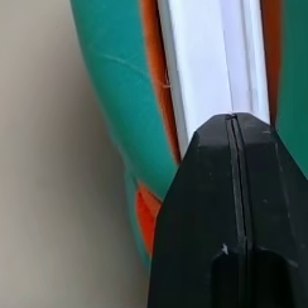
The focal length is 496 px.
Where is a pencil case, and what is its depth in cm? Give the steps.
Position in the image: (210, 17)
Opposite edges: (163, 39), (262, 26)
Apparent size = sqrt((262 - 163)**2 + (39 - 26)**2) = 100 px
Actual size ~ 2.9 cm
Distance from the camera = focal length * actual size / apparent size = 496 * 2.9 / 100 = 14.4 cm
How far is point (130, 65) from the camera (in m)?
0.15
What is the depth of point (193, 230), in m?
0.08
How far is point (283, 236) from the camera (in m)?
0.08
